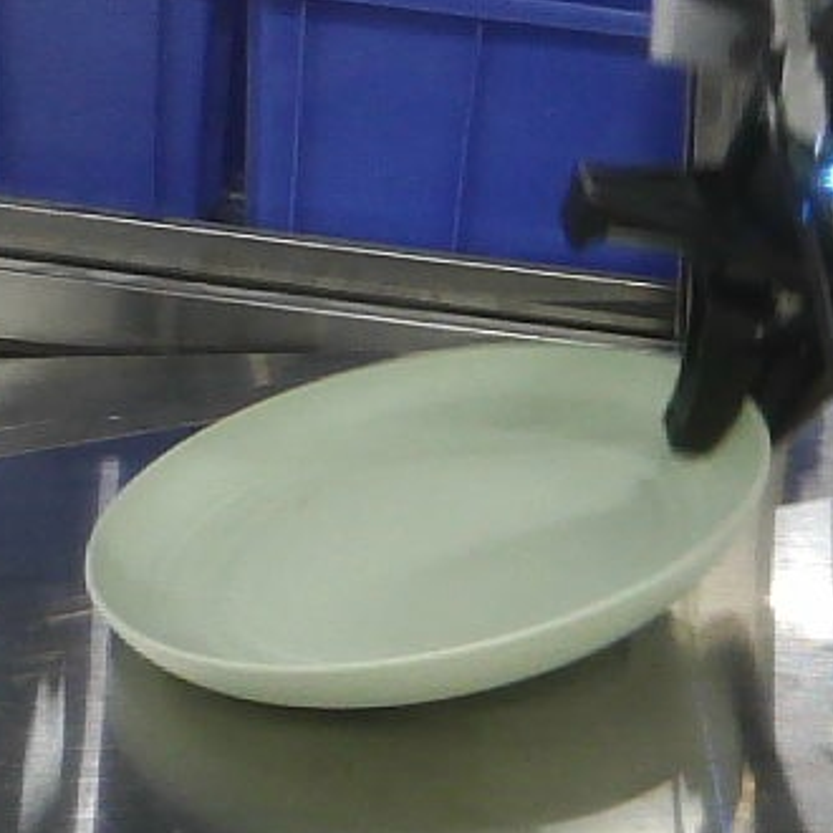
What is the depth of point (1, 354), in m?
0.783
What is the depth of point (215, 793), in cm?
35.2
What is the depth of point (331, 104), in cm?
74.3
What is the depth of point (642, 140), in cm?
74.7
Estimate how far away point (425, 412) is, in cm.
51.4
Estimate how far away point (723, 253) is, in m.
0.370
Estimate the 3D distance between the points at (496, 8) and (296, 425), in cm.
34.5
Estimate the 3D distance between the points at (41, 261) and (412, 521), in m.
0.408
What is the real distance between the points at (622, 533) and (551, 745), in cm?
10.0
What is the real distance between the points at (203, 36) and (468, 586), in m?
0.566
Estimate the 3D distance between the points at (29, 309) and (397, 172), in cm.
23.2
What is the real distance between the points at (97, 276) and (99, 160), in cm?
14.2
